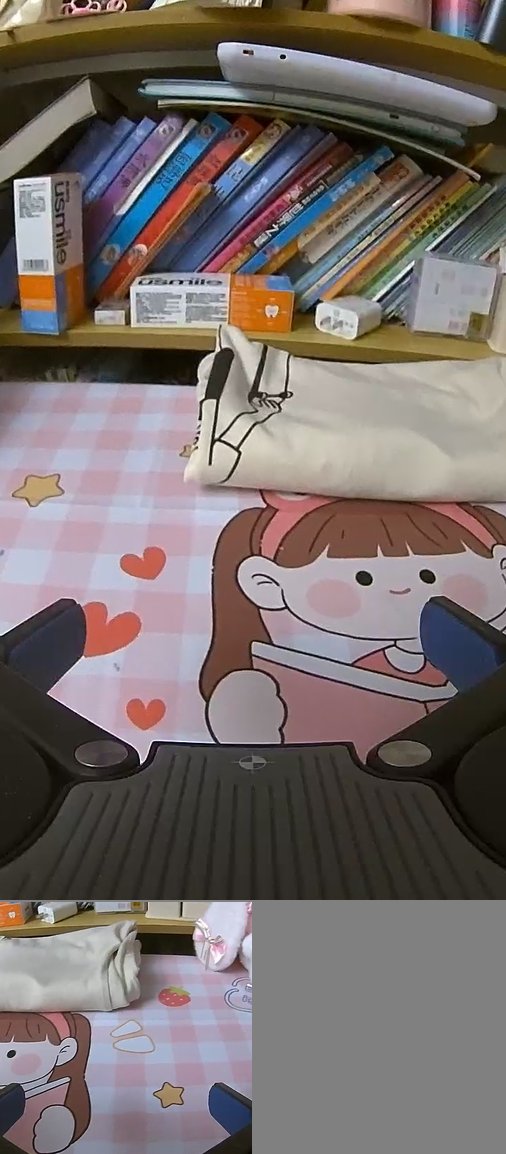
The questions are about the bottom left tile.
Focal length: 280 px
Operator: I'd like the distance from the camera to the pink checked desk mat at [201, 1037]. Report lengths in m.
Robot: 0.272 metres
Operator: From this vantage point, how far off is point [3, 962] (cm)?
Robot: 31.7 centimetres
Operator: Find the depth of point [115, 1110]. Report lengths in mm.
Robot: 214 millimetres
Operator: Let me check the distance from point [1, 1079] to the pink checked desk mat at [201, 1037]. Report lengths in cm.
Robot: 19.1 centimetres
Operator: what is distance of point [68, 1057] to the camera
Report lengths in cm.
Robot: 25.7 centimetres
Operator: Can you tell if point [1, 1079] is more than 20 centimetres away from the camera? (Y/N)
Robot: Y
